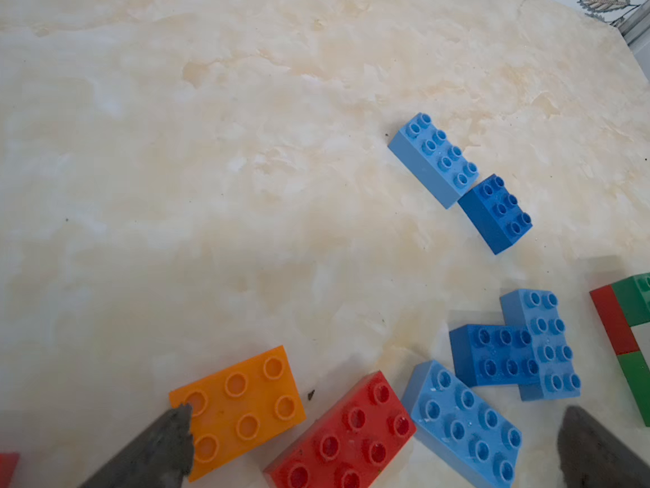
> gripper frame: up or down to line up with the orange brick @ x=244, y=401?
down
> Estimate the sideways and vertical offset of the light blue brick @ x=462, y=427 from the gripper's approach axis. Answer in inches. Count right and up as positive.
[1.7, -3.2]
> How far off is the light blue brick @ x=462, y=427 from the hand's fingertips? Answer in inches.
4.3
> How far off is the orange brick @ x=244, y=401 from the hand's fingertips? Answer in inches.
3.2
